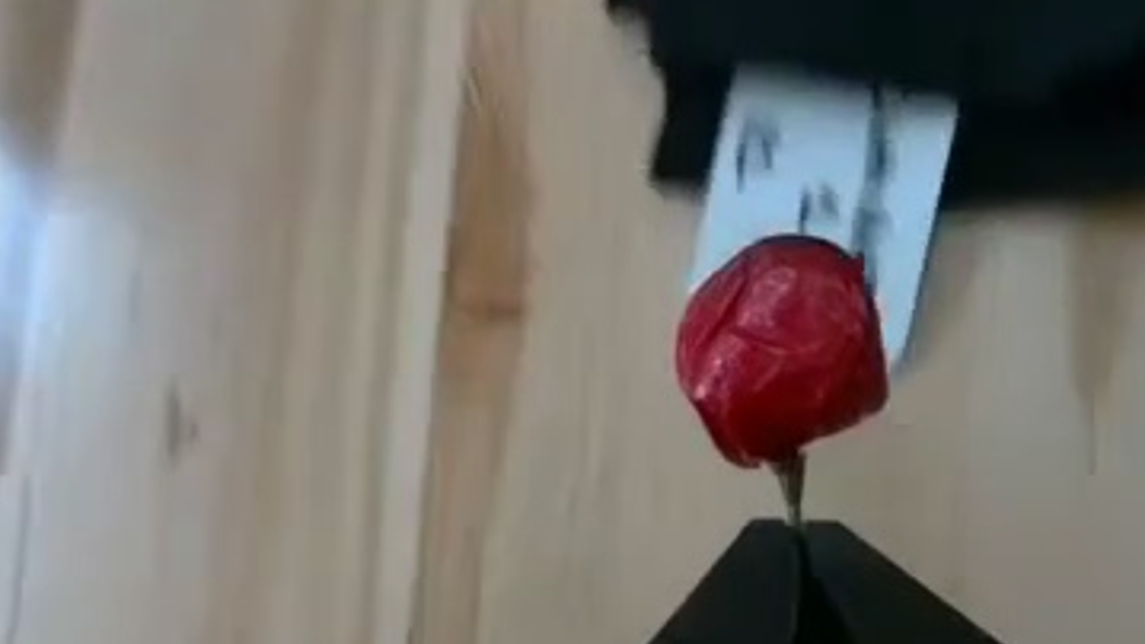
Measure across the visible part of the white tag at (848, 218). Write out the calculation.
Actual size ≈ 3.7 cm
Edge pixels: (706, 189), (931, 235)
Apparent size = √((931 − 706)² + (235 − 189)²) = 230 px
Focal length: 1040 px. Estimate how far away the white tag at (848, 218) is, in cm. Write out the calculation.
Distance from the camera = focal length × actual size / apparent size = 1040 × 3.7 / 230 = 16.7 cm
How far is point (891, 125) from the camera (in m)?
0.16
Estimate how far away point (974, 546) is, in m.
0.15
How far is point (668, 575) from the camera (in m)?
0.16
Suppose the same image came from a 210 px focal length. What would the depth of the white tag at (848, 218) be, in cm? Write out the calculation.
Distance from the camera = focal length × actual size / apparent size = 210 × 3.7 / 230 = 3.4 cm
